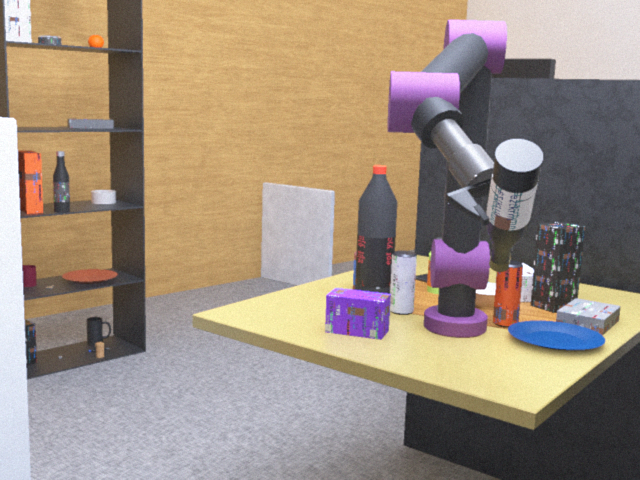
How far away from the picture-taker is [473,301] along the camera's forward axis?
152.1cm

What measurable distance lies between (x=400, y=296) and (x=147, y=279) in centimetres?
270.0

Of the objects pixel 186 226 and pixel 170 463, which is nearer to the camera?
pixel 170 463

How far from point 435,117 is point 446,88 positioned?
0.187 ft

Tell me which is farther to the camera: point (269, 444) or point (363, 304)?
point (269, 444)

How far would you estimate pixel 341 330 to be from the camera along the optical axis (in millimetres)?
1493

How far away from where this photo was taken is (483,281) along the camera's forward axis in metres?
1.49

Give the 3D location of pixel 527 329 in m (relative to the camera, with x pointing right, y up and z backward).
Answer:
(0.423, -0.182, -1.539)

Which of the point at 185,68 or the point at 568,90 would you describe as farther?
the point at 185,68

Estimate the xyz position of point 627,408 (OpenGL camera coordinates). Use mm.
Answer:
(811, -444, -1994)

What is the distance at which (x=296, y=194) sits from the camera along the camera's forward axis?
172.49 inches

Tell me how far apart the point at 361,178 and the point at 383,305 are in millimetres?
3731

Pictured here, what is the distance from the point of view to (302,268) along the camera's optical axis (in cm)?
442.5

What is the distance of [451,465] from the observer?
2.33 m

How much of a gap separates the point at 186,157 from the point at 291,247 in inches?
32.04

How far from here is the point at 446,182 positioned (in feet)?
4.91

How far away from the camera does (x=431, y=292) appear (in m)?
1.84
